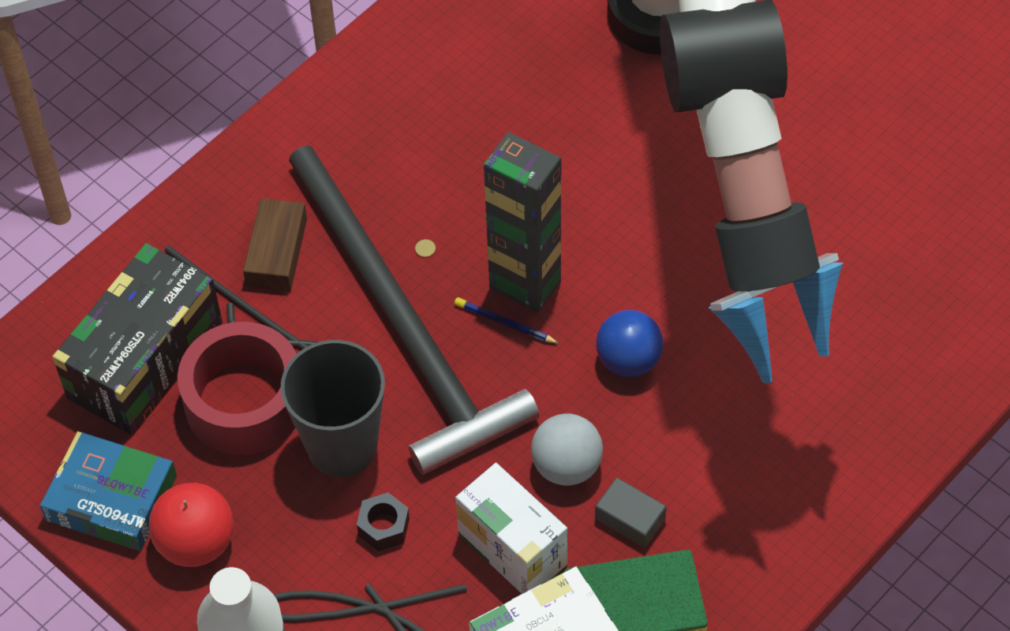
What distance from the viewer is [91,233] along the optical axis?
319.7cm

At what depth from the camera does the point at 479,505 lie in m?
1.957

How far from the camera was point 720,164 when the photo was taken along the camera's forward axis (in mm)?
1831

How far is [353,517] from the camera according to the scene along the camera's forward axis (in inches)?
79.90

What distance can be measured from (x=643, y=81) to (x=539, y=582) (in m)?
0.520

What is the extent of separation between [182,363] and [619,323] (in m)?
0.367

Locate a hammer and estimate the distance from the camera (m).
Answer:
(412, 333), 2.092 m

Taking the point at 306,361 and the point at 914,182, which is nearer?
the point at 306,361

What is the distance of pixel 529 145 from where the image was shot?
1.991 m

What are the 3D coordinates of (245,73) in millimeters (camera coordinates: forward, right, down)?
(3328, -352, -327)

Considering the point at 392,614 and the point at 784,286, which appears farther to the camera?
the point at 784,286

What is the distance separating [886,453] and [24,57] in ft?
5.535

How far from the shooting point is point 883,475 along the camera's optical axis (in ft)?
6.695

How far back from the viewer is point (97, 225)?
320.4 cm

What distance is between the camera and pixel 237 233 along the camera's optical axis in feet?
7.148

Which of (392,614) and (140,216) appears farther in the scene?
(140,216)

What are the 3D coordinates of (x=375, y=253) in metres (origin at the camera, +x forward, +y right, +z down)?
(2.137, -0.112, -0.054)

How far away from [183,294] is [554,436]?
1.102ft

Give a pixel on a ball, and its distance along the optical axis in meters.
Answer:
(566, 449), 1.996 meters
